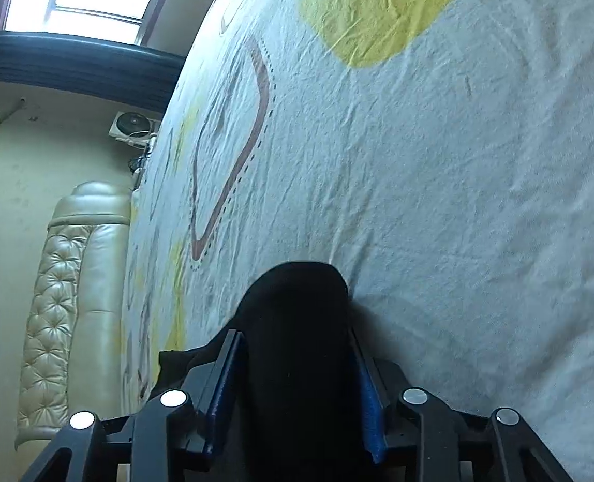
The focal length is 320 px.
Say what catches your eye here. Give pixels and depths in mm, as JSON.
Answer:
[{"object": "cream tufted headboard", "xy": [54, 305], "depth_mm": 1263}, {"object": "dark blue curtain", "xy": [74, 68], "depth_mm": 2070}]

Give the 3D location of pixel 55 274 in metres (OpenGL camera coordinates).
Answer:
(-1.336, -0.164, -1.372)

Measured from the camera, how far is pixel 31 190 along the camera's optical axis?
5.851 ft

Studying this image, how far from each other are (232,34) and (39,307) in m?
1.608

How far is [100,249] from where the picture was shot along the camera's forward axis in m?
1.544

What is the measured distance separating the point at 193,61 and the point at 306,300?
108.5 centimetres

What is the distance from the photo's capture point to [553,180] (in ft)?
0.225

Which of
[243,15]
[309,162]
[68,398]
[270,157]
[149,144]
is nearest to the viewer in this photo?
[309,162]

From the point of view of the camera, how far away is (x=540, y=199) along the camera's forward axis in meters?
0.072

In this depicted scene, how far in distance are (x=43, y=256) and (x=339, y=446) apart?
2020mm

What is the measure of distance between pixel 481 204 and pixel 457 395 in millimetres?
63

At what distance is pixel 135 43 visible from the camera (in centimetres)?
231.2

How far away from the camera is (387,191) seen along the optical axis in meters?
0.127

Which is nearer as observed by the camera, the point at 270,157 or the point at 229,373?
the point at 229,373

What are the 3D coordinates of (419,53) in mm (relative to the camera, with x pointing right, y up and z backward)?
(55, 85, -116)

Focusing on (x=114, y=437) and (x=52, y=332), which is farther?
(x=52, y=332)

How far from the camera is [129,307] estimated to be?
116.2 centimetres

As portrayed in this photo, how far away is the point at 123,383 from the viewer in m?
1.070
